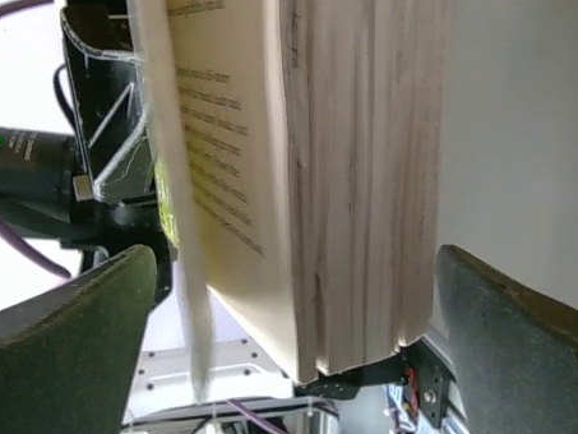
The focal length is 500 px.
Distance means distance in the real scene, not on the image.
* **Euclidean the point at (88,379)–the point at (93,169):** 13.1 centimeters
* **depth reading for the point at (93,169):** 21.7 centimeters
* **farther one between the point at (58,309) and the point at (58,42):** the point at (58,42)
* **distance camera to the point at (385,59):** 9.8 centimeters
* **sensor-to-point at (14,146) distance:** 29.6 centimeters
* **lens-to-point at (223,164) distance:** 12.8 centimeters
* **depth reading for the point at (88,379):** 10.5 centimeters
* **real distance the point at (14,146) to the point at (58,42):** 51.6 centimeters
